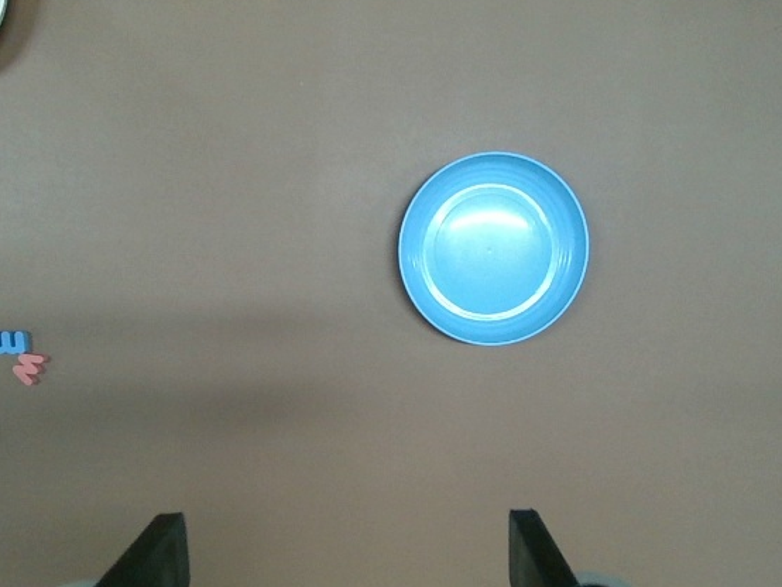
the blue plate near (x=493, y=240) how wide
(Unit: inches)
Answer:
Approximately 7.6 inches.
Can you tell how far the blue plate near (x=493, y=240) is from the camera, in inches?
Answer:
Close to 22.5 inches.
